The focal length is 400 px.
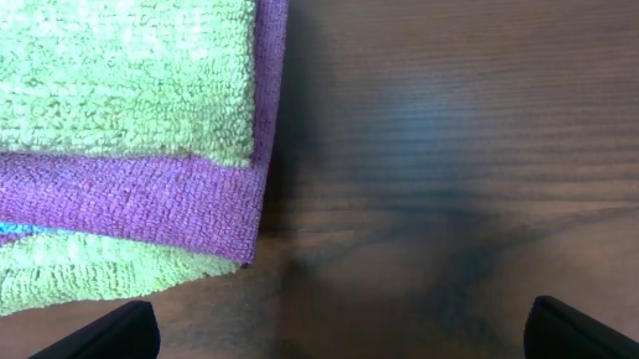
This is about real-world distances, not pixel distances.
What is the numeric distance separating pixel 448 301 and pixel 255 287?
0.275 ft

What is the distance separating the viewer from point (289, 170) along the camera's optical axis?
0.672ft

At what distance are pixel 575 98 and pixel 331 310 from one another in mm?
163

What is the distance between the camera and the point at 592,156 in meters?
0.186

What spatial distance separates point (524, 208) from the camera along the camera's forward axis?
180mm

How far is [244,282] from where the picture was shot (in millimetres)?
183

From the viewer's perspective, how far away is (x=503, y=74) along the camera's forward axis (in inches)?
8.41

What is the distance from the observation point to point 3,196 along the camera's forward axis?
0.125 meters

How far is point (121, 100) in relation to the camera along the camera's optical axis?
4.63 inches

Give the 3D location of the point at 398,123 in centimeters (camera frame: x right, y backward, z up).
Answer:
(4.1, -20.9, 2.9)

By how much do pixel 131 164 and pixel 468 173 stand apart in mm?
145

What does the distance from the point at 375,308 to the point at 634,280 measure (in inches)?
4.25

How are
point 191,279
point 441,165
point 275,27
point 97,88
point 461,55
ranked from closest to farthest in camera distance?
point 97,88 → point 275,27 → point 191,279 → point 441,165 → point 461,55

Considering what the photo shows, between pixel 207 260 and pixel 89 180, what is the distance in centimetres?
5.3

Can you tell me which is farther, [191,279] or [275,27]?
[191,279]

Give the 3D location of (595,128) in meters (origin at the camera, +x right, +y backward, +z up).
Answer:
(0.137, -0.193, 0.026)

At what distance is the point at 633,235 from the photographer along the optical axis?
6.61 inches

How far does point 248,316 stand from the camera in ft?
0.577

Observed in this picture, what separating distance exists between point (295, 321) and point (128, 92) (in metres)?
0.111

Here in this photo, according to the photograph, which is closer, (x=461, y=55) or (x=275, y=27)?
(x=275, y=27)

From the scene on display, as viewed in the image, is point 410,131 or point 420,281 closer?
point 420,281

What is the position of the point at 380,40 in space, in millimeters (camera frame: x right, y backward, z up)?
(36, -236, 82)

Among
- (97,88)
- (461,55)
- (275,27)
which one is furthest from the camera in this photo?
(461,55)
